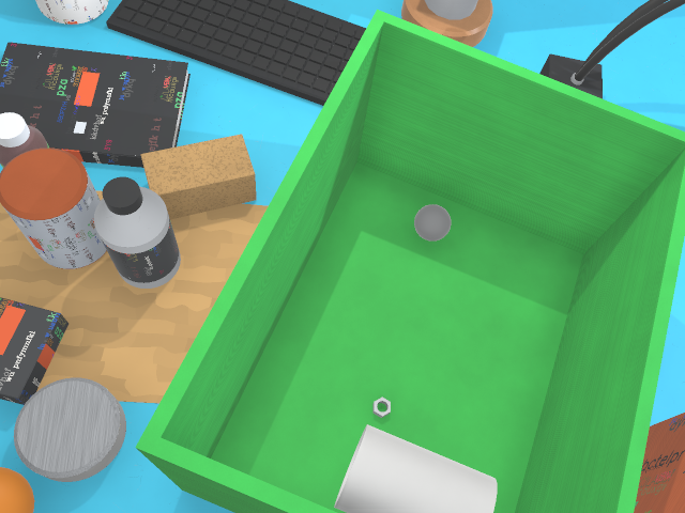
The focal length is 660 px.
the can seen at (70,430) distance to camera: 58.1 centimetres
the box seen at (4,350) vs the mug seen at (410,480) closest: The mug
distance from camera to point (390,328): 67.9 centimetres
true distance the mug seen at (410,480) to the box seen at (4,350): 37.6 centimetres
